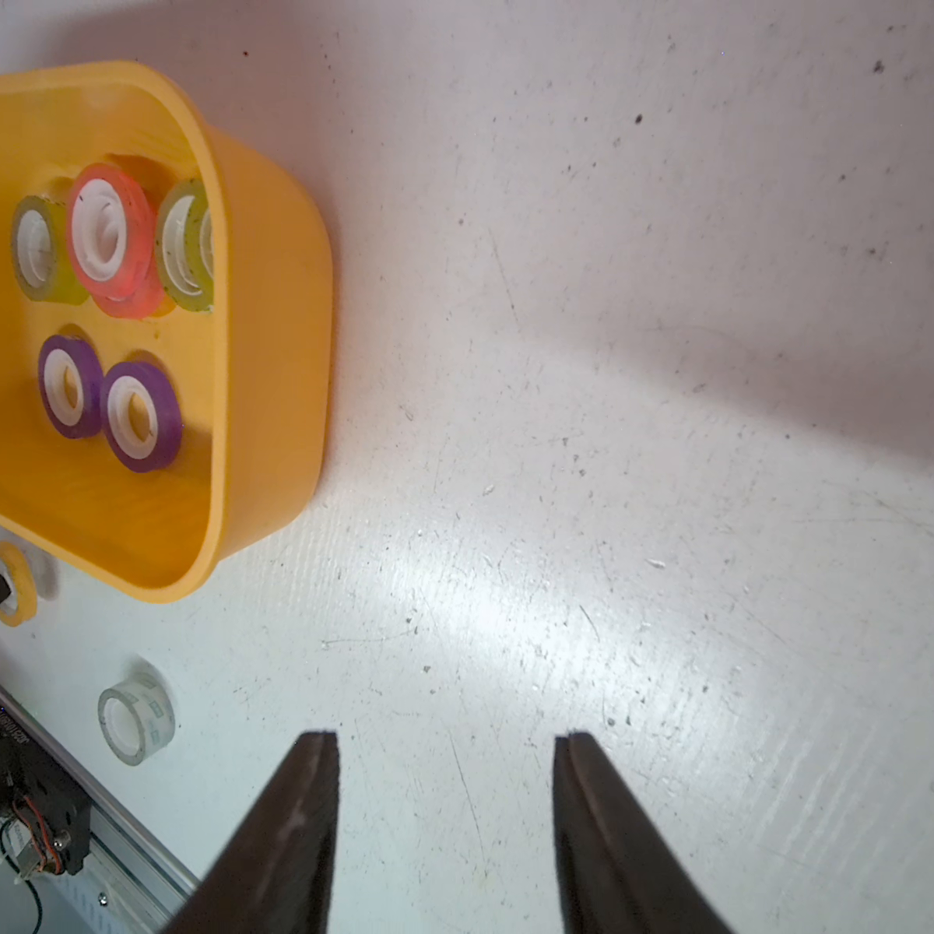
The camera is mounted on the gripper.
**Say how far the tool tip is from the purple roll at x=135, y=380. No need to be exact.**
0.25 m

